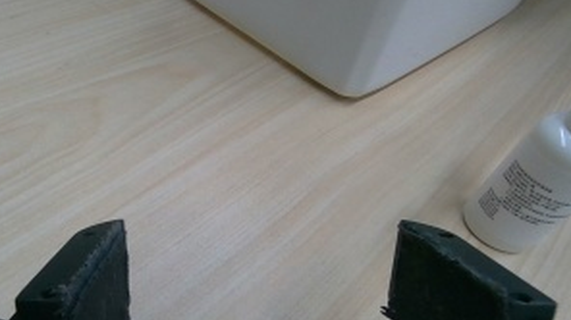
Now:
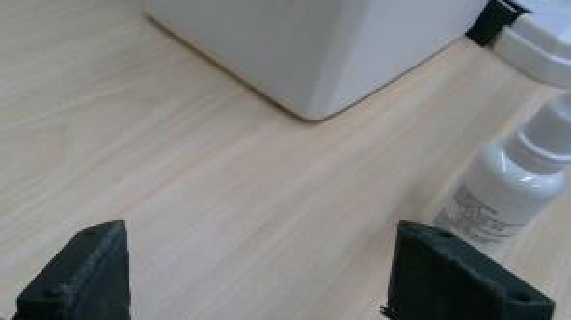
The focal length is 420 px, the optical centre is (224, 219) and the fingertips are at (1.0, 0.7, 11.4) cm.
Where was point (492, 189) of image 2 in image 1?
[548, 166]
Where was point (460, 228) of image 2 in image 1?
[509, 208]
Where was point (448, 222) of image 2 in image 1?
[496, 202]
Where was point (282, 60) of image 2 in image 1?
[321, 34]
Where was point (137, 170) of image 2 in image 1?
[172, 143]
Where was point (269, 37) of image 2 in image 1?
[308, 10]
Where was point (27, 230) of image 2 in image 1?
[62, 198]
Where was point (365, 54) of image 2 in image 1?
[409, 29]
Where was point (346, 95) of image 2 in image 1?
[386, 72]
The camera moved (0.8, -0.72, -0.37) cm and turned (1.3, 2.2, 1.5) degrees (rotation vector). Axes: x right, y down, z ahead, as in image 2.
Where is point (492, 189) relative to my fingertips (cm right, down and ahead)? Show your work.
Match in image 1: (548, 166)
Lens distortion: small
Corrected for the turn = (548, 166) rotated by (-1.3, -2.2, -1.5) degrees = (521, 169)
Parallax in x = 521 − 492 = 29 px
Pixels from centre = 521 − 224 = 297 px
Depth = (focal length × move right − pixels from centre × move ahead) ÷ parallax = (420 × 0.8 − 297 × (-0.37)) ÷ 29 = (336 − (-109.89)) ÷ 29 = 445.89 ÷ 29 = 15.4 cm
Right of the camera = (x − centre x) × depth ÷ focal length = (492 − 224) × 15.4 ÷ 420 = 9.8 cm
Down from the camera = (y − centre y) × depth ÷ focal length = (189 − 219) × 15.4 ÷ 420 = -1.1 cm
Offset = (right, down, depth) − fingertips = (9.8, -1.1, 15.4) − (1.0, 0.7, 11.4) = (8.8, -1.8, 4.0) cm
Between the fingers? no
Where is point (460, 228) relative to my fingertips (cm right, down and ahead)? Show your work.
Match in image 1: (509, 208)
Lens distortion: small
Corrected for the turn = (509, 208) rotated by (-1.3, -2.2, -1.5) degrees = (486, 211)
Parallax in x = 486 − 460 = 26 px
Pixels from centre = 486 − 224 = 262 px
Depth = (focal length × move right − pixels from centre × move ahead) ÷ parallax = (420 × 0.8 − 262 × (-0.37)) ÷ 26 = (336 − (-96.94)) ÷ 26 = 432.94 ÷ 26 = 16.7 cm
Right of the camera = (x − centre x) × depth ÷ focal length = (460 − 224) × 16.7 ÷ 420 = 9.4 cm
Down from the camera = (y − centre y) × depth ÷ focal length = (228 − 219) × 16.7 ÷ 420 = 0.4 cm
Offset = (right, down, depth) − fingertips = (9.4, 0.4, 16.7) − (1.0, 0.7, 11.4) = (8.4, -0.3, 5.3) cm
Between the fingers? no
